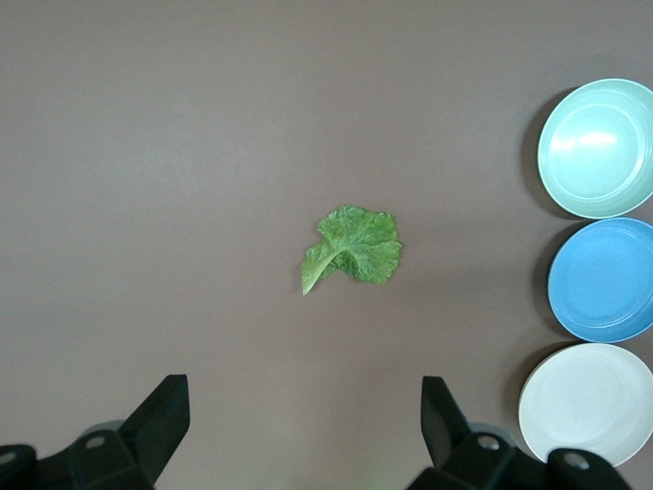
Aligning the fingers with the crinkled green lettuce leaf, as seen in the wrist camera, takes a vertical move of 3.0 cm up.
The crinkled green lettuce leaf lies at roughly 60.0 cm from the camera.
For the fingers to line up with the crinkled green lettuce leaf, the hand should shift 5.8 cm to the right.
